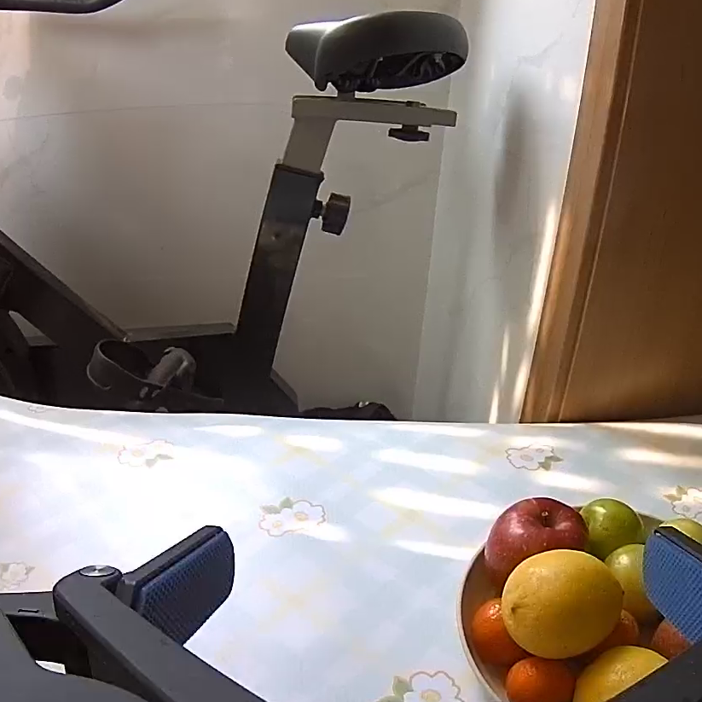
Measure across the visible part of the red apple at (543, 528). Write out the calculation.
Actual size ≈ 6.3 cm
Edge pixels: (483, 554), (579, 513)
Size in the image = √((579 − 483)² + (554 − 513)²) = 104 px
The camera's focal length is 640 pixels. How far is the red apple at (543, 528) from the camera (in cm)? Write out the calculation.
Depth = focal length × actual size / size in the image = 640 × 6.3 / 104 = 38.8 cm
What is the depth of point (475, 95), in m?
0.854
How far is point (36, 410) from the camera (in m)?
0.493
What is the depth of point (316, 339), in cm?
117.1
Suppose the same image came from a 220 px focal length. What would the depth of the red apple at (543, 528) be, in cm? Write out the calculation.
Depth = focal length × actual size / size in the image = 220 × 6.3 / 104 = 13.3 cm
